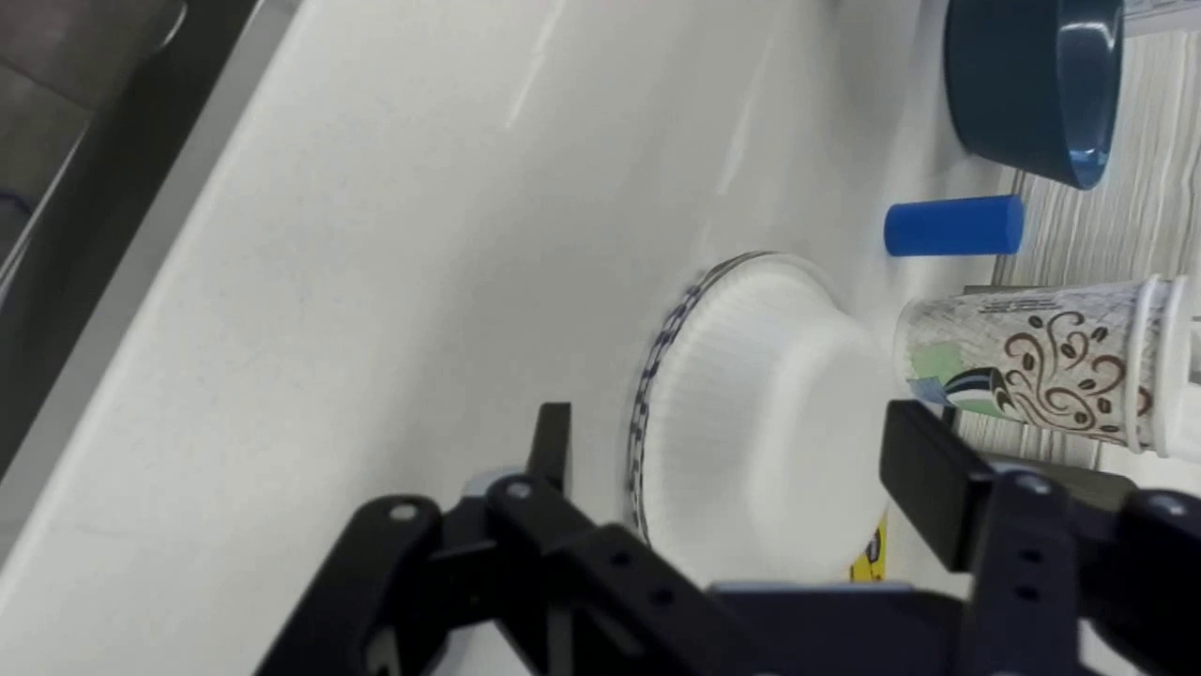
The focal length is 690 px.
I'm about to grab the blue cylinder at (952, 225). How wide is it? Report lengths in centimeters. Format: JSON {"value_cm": 2.9}
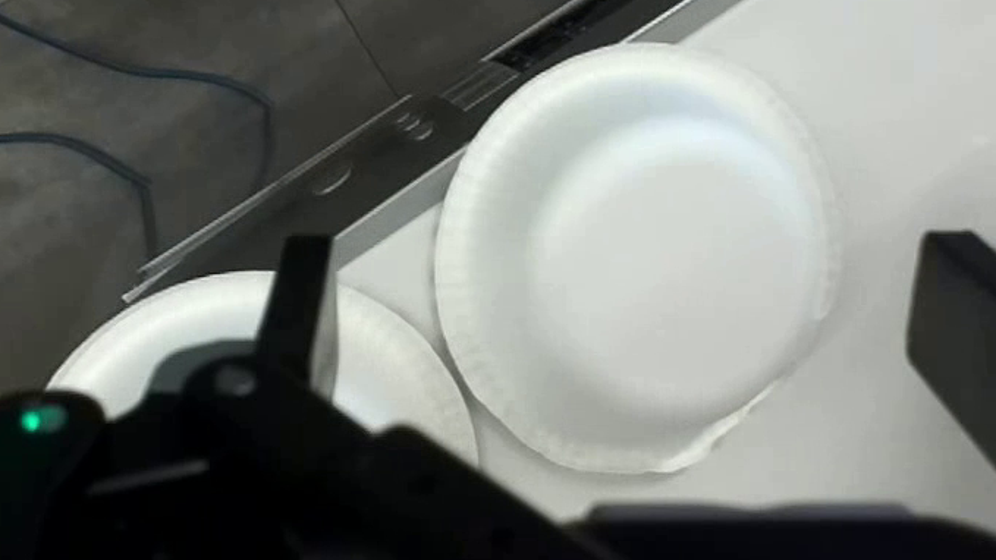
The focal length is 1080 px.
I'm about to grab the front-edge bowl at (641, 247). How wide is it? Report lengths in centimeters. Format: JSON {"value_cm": 14.7}
